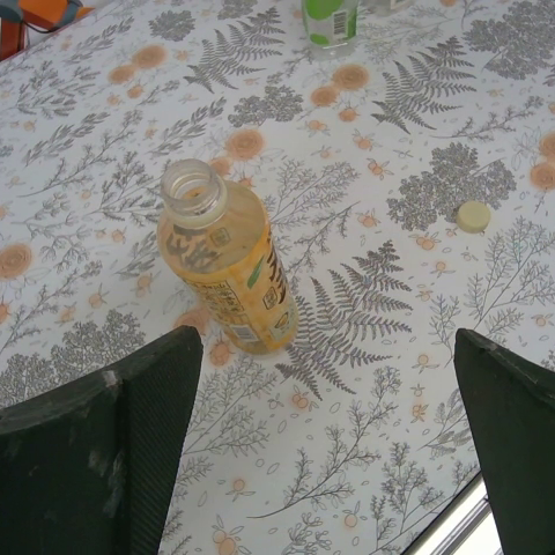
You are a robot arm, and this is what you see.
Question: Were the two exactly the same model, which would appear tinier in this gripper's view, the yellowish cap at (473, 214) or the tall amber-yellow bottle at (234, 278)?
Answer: The yellowish cap.

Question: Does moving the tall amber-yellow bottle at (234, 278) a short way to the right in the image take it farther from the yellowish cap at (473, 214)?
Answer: No.

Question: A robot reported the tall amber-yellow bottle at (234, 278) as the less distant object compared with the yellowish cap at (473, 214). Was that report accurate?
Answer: Yes.

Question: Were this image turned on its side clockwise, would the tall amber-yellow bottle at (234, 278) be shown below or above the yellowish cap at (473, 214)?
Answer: Above.

